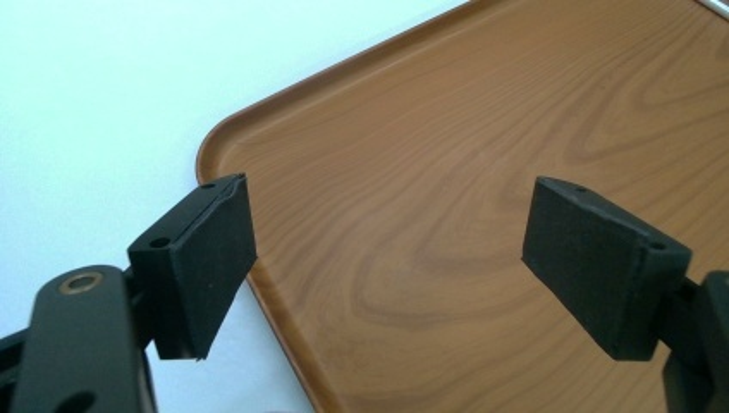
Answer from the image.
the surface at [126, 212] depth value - 199mm.
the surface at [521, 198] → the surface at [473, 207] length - 27mm.
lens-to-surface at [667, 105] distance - 222mm.
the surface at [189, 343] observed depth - 76mm.
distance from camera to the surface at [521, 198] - 197mm.
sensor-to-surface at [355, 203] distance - 197mm.
